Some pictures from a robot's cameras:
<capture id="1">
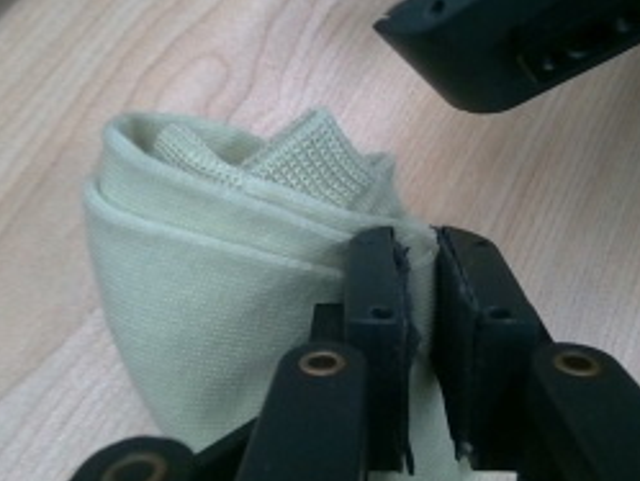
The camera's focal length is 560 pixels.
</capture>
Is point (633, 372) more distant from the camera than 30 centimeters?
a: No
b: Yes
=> a
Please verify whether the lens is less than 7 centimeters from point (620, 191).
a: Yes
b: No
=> b
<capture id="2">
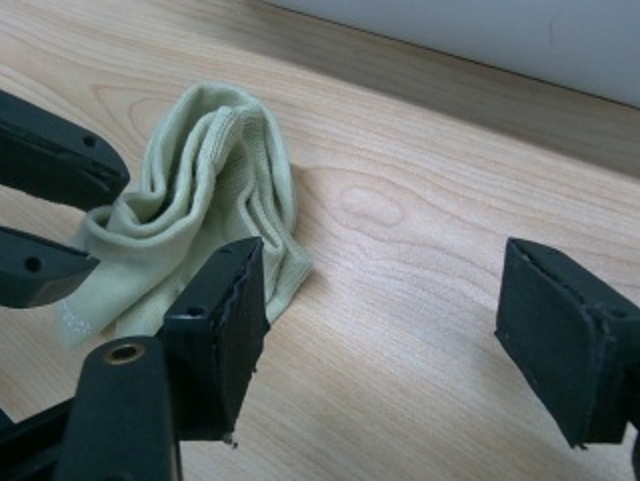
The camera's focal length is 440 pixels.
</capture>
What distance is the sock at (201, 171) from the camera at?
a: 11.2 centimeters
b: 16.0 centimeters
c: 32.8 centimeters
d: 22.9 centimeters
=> a
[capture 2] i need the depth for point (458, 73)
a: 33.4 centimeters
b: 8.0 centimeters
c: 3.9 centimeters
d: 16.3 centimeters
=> d
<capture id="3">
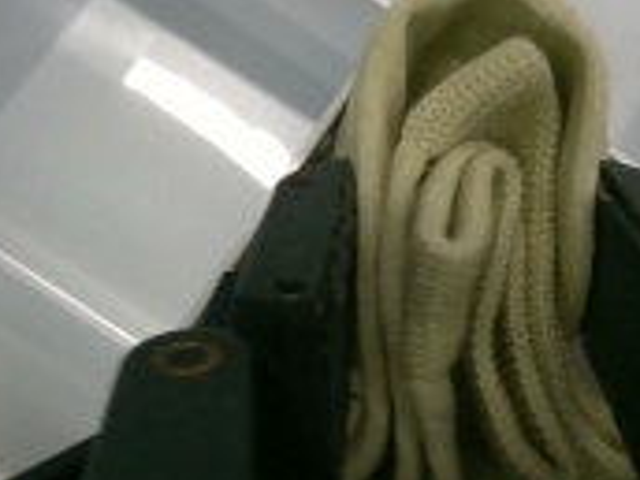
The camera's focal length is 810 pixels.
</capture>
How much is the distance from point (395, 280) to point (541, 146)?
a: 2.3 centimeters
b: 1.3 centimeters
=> a
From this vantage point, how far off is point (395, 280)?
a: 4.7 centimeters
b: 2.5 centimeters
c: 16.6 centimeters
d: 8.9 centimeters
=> d
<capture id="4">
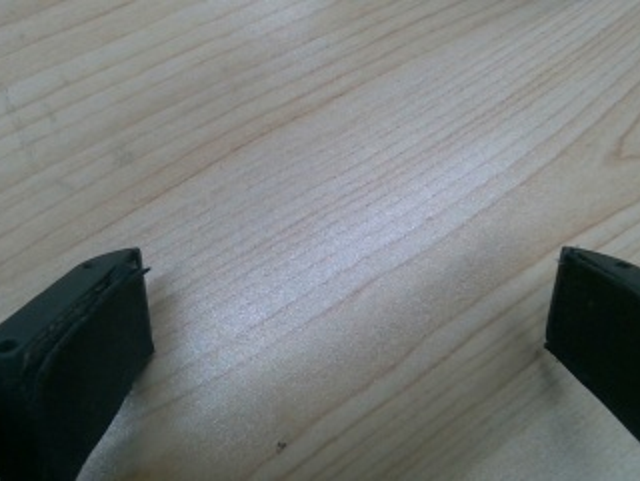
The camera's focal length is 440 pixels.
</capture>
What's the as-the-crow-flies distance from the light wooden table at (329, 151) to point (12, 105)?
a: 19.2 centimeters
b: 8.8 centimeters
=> b
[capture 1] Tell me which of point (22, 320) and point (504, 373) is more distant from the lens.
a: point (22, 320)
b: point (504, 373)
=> a
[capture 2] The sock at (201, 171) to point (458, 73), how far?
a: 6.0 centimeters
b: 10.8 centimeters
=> b
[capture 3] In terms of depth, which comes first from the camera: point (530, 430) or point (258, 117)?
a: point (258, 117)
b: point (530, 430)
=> b
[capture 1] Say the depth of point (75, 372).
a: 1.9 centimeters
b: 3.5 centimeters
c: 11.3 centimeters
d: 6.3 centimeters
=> c
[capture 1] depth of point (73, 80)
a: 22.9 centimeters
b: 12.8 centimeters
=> b
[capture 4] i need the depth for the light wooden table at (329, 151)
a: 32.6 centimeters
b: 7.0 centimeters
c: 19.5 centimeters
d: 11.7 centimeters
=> d
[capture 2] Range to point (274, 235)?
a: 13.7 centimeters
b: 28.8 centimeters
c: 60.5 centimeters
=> a
